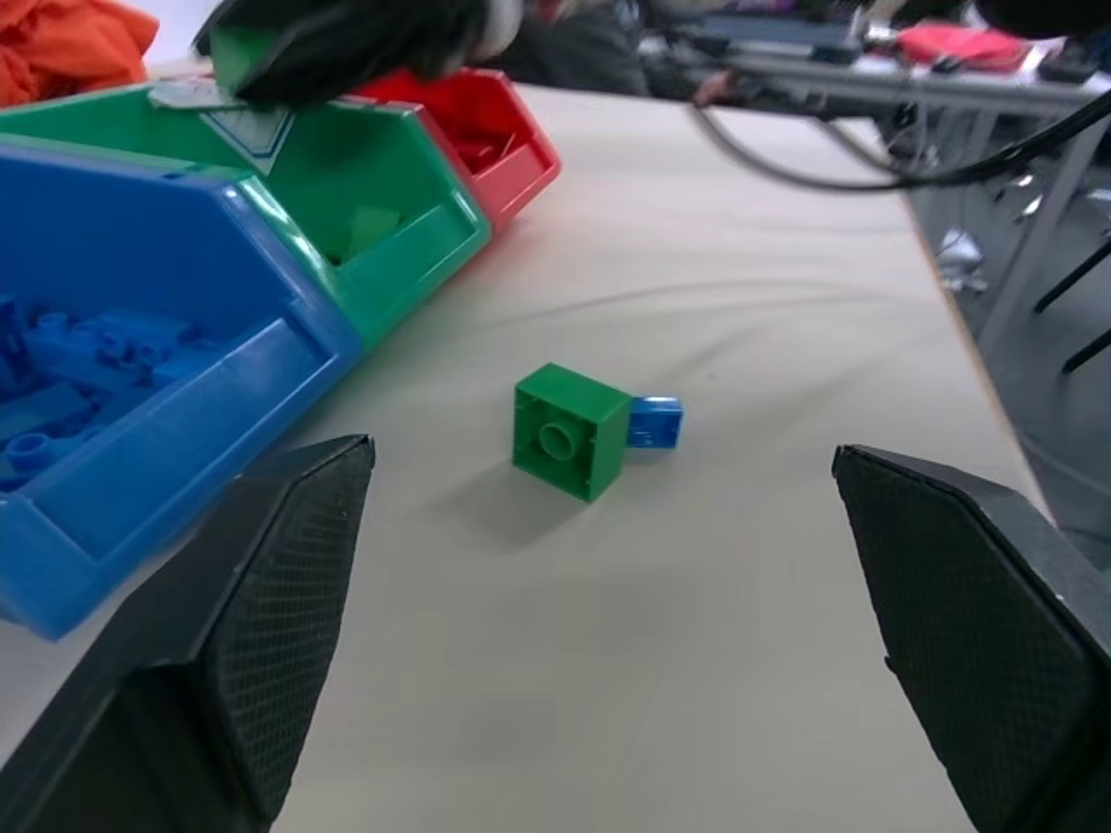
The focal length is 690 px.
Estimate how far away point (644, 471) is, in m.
0.235
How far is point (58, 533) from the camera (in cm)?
14.5
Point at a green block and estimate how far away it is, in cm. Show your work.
Pixel: (568, 417)
Opposite edges: (516, 409), (623, 454)
Span in the image = sqrt((623 - 516)^2 + (454 - 409)^2) = 116 px
Physical span: about 3.8 cm
Depth = focal length * physical span / span in the image = 690 * 3.8 / 116 = 22.6 cm
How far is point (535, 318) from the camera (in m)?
0.315
